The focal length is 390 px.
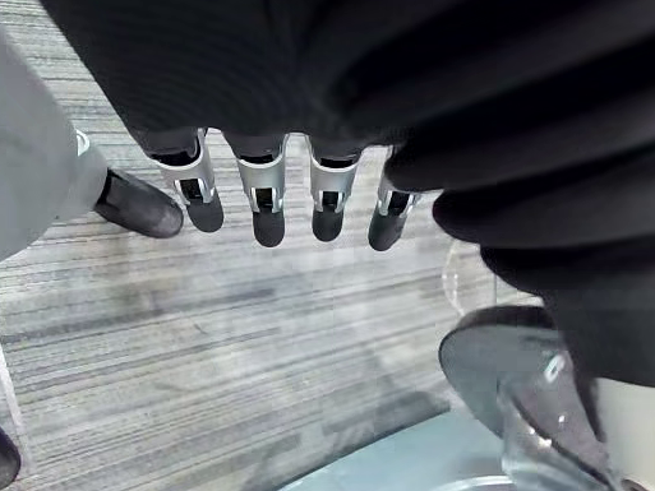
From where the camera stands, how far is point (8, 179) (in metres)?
0.21

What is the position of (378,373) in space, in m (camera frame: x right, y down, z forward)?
(0.101, 0.251, 0.732)

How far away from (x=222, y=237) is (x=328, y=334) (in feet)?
0.82

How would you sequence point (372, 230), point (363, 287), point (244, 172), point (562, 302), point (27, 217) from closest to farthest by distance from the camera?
point (562, 302), point (244, 172), point (372, 230), point (27, 217), point (363, 287)

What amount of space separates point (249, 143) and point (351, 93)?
0.183ft

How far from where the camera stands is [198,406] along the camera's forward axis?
1.933ft

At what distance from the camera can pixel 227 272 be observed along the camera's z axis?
23.39 inches

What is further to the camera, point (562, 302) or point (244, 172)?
point (244, 172)

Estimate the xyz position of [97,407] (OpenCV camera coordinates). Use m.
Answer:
(-0.319, 0.226, 0.533)

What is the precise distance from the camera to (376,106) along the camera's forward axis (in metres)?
0.07

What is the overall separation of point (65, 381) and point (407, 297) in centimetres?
56.3

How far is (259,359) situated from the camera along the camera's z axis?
2.050 feet

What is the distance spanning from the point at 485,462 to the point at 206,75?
2.171 feet

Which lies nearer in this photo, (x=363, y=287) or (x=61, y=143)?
(x=61, y=143)

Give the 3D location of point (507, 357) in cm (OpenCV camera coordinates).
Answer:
(10.0, 6.2, 20.4)

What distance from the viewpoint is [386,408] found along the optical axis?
2.453 feet

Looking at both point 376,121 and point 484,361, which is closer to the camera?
point 376,121

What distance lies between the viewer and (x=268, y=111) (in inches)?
3.20

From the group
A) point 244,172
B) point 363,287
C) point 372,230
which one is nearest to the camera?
point 244,172

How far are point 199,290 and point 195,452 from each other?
26.0 centimetres

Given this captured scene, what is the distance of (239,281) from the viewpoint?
602mm

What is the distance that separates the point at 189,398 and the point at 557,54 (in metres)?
0.64

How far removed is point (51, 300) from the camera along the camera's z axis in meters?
0.51
